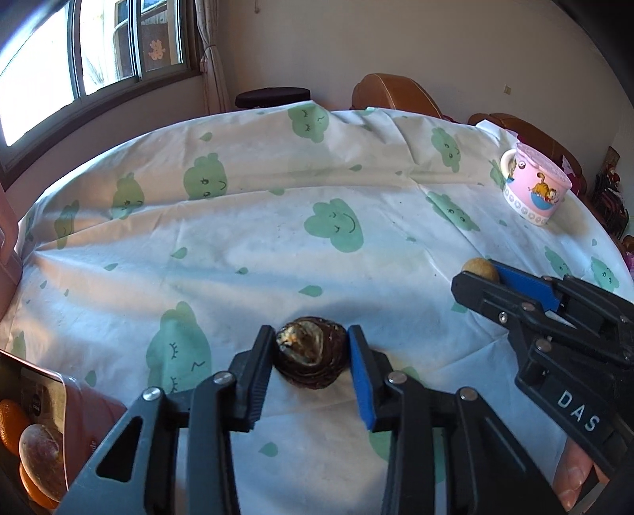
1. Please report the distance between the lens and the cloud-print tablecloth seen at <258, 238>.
~17.7 centimeters.
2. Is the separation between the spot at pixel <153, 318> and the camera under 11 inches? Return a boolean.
True
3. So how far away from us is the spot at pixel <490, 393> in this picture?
~10.0 centimeters.
